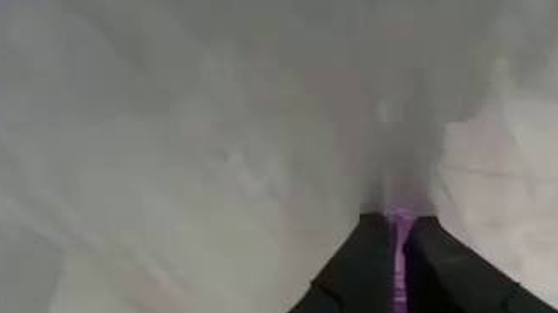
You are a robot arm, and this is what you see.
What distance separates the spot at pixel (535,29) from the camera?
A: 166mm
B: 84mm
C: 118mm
B
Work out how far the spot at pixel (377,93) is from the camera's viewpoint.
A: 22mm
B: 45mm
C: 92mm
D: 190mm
C
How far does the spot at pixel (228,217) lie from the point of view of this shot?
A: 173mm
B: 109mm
B
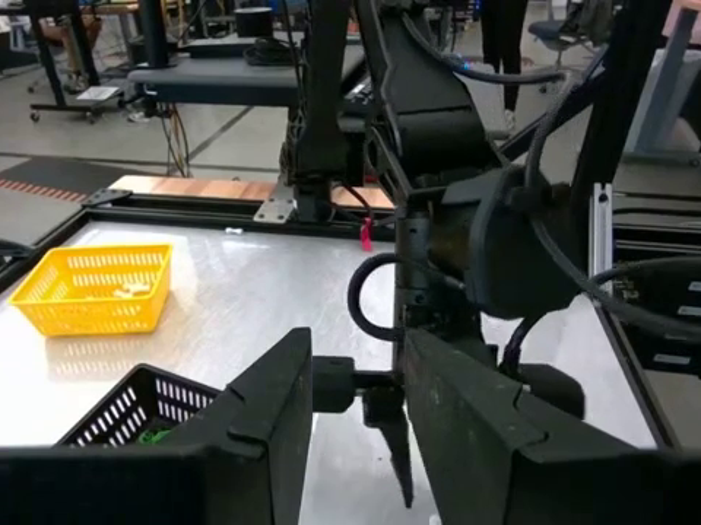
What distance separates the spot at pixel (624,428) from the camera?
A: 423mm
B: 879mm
A
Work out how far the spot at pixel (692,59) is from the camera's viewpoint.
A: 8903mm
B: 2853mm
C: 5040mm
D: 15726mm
B
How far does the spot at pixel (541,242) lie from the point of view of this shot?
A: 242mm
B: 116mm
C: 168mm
A
